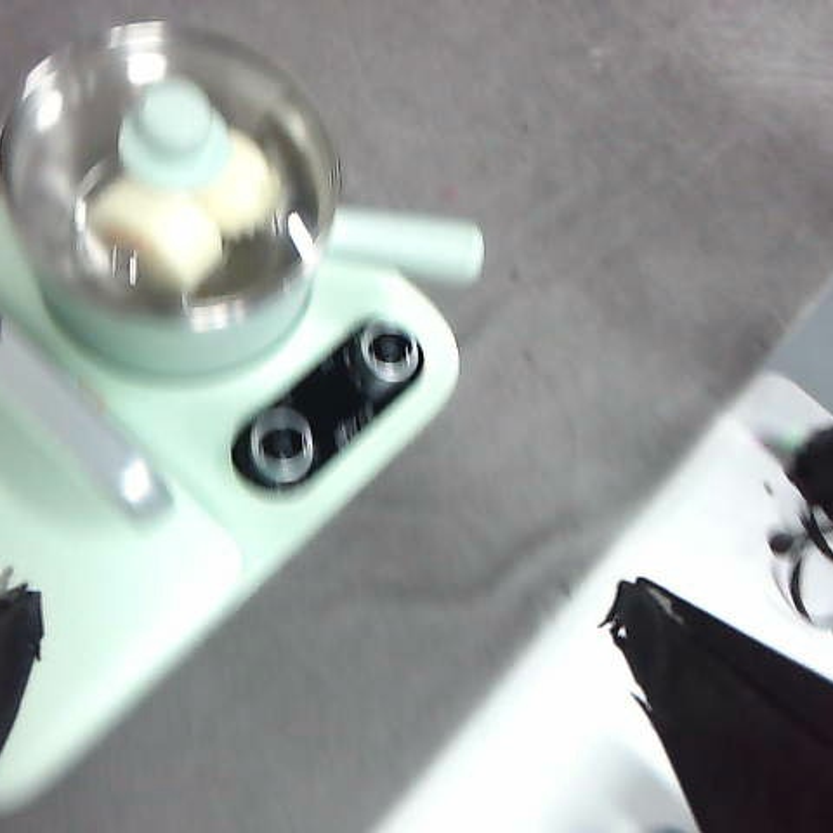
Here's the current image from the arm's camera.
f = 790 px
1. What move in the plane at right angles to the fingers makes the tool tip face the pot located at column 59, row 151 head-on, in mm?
left 134 mm, up 57 mm
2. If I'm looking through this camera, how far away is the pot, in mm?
approx. 385 mm
